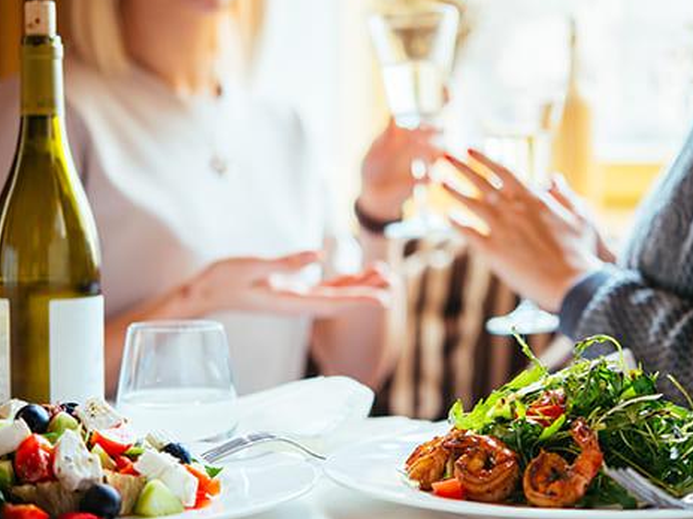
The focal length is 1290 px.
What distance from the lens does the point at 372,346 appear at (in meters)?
2.19

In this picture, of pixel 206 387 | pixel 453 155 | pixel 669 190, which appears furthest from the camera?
pixel 453 155

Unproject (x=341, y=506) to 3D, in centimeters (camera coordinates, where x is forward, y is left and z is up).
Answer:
(91, 0, -18)

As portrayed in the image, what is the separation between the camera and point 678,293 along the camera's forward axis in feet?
4.41

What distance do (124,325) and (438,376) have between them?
1002 millimetres

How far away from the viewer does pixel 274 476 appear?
917 millimetres

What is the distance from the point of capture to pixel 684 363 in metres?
1.25

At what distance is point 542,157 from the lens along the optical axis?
5.48 feet

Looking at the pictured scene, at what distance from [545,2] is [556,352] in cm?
125

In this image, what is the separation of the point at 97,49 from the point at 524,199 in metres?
0.84

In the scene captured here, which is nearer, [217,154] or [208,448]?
[208,448]

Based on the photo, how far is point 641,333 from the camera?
1.30m

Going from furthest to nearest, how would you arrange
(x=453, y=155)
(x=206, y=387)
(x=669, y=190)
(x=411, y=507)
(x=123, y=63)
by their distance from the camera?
(x=123, y=63), (x=453, y=155), (x=669, y=190), (x=206, y=387), (x=411, y=507)

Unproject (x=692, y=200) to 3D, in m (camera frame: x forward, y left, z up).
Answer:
(1.36, -0.37, 0.06)

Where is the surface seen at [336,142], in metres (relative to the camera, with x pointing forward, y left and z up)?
(3.50, 0.03, 0.32)

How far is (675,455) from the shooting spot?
2.91 ft

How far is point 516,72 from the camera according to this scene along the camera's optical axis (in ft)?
5.48

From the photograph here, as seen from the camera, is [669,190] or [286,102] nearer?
[669,190]

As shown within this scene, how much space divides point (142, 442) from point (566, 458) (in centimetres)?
29

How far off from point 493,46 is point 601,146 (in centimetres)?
44

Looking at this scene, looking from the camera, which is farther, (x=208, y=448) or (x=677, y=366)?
(x=677, y=366)

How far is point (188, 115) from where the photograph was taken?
7.09 ft

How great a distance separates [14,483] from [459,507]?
28 centimetres
